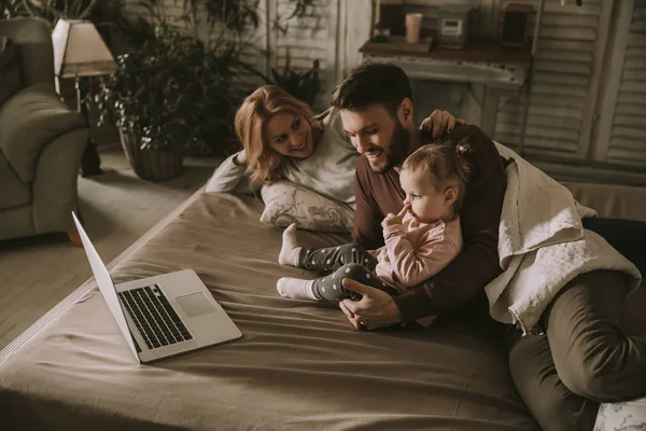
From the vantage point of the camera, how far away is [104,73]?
3.35 meters

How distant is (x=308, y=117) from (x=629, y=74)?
2149 mm

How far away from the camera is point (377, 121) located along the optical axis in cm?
167

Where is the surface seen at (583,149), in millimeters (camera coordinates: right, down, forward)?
(1459, -372, 3693)

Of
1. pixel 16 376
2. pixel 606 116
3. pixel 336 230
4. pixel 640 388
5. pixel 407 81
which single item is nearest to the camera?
pixel 640 388

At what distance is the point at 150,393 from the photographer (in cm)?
137

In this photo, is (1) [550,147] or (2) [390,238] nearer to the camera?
(2) [390,238]

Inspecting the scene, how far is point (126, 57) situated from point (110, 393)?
248 centimetres

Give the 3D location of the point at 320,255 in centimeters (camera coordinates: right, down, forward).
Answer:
(-1, 11, 185)

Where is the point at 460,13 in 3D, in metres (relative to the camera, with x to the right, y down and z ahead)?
(0.71, -1.04, 3.40)

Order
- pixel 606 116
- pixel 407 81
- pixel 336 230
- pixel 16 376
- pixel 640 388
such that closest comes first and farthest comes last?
pixel 640 388
pixel 16 376
pixel 407 81
pixel 336 230
pixel 606 116

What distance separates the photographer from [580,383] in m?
1.24

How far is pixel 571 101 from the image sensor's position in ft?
11.9

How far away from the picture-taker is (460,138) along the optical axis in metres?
1.67

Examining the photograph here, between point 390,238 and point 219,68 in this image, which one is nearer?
point 390,238

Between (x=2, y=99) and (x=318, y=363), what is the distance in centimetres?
228

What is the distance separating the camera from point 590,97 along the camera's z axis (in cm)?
359

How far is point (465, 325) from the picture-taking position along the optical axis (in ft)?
5.30

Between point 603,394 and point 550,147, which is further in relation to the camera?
point 550,147

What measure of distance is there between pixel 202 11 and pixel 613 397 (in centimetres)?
342

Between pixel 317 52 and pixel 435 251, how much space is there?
8.49 feet

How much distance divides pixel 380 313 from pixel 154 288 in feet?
2.02

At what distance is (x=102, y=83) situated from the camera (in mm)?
3574
